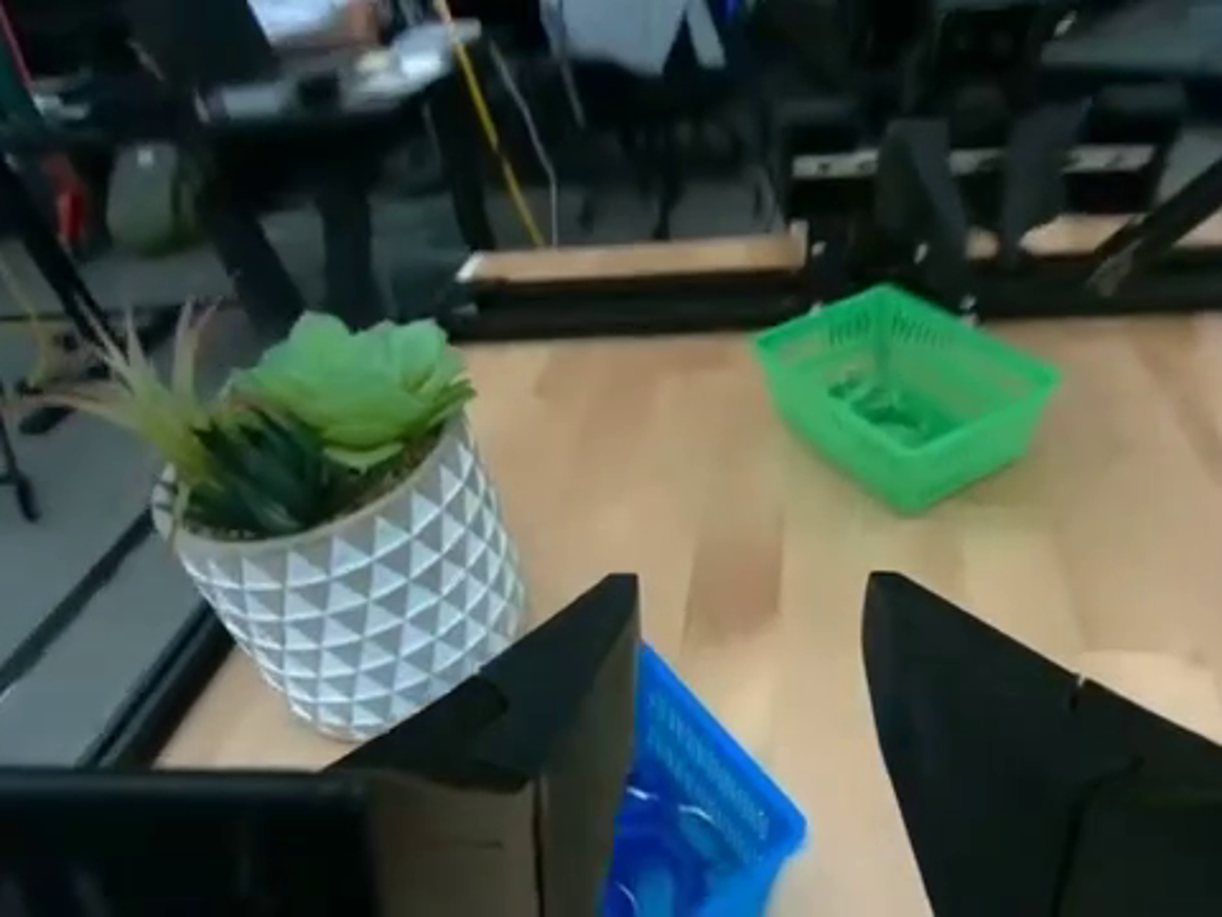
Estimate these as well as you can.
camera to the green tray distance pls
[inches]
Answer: 16.8 inches.
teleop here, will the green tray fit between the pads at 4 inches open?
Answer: Nope.
